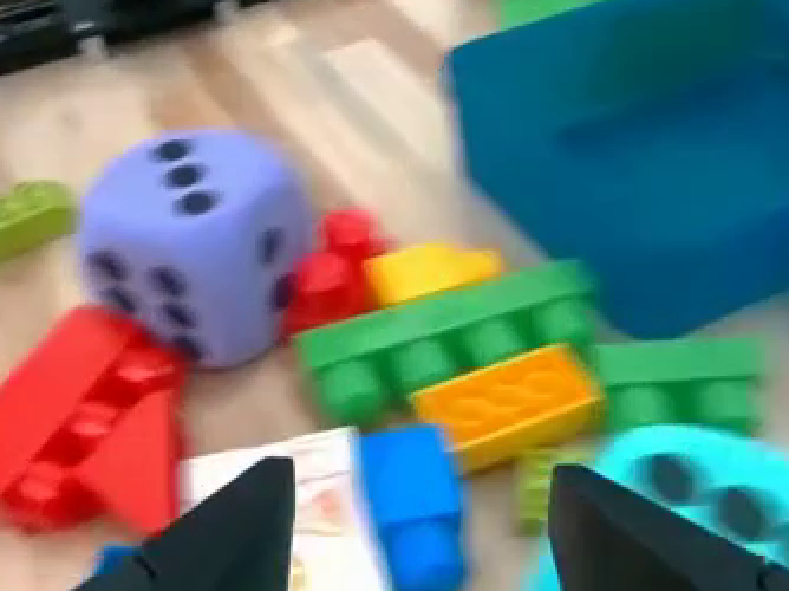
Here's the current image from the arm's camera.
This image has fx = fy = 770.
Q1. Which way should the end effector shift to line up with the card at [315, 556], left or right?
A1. left

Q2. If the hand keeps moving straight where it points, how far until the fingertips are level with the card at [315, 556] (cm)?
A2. 13.2 cm

